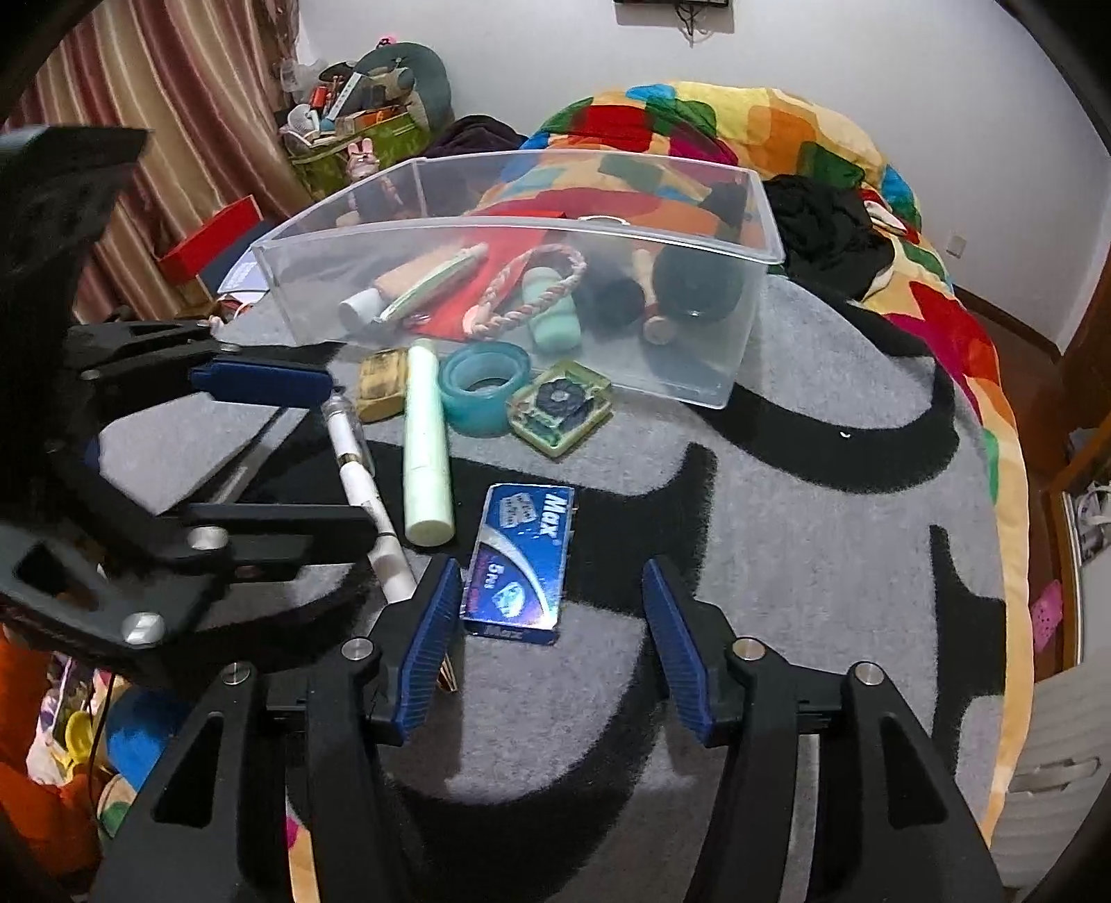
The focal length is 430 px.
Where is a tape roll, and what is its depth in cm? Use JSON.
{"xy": [472, 406], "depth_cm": 16.0}
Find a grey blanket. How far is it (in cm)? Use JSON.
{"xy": [827, 509], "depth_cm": 13.4}
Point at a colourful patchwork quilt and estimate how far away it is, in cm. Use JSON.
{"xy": [765, 130], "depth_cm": 53.5}
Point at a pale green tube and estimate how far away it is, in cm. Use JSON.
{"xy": [430, 519], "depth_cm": 12.7}
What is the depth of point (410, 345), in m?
0.206
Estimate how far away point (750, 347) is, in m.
0.193
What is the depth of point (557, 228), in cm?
12.9
